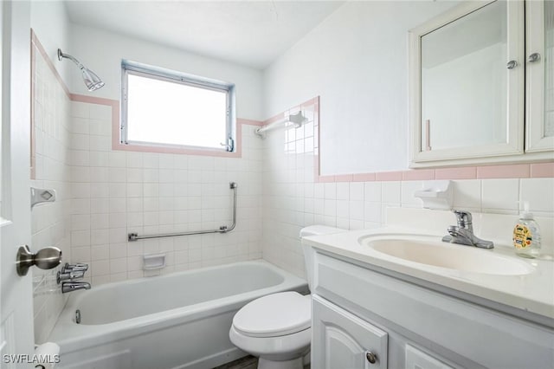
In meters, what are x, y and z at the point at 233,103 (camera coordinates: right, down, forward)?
(-0.44, -0.81, 2.44)

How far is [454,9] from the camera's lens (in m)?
1.05

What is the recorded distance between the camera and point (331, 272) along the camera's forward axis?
2.96 ft

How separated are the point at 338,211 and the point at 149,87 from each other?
6.33ft

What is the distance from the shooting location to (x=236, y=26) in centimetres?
183

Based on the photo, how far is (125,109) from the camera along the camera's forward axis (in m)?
2.04

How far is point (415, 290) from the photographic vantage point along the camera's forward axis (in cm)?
65

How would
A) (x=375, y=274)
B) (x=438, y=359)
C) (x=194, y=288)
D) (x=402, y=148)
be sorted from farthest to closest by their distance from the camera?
(x=194, y=288)
(x=402, y=148)
(x=375, y=274)
(x=438, y=359)

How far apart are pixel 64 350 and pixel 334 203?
1625mm

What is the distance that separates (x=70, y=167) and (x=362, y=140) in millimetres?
2025

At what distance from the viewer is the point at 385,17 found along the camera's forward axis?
1362mm

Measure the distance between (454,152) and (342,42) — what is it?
1.06 m

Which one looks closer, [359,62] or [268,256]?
[359,62]

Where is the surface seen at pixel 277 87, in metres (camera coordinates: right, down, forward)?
(0.00, -0.91, 2.32)

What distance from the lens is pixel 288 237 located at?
2123 mm

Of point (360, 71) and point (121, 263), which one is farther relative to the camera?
point (121, 263)

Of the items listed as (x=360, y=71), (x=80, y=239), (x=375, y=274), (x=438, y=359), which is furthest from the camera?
(x=80, y=239)

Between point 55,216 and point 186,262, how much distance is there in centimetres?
103

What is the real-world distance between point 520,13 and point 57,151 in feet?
7.43

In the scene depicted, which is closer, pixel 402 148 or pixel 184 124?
pixel 402 148

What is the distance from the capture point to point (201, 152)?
2.22 m

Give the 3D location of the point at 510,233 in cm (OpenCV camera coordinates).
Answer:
(85, 18, 89)

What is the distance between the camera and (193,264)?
7.16ft
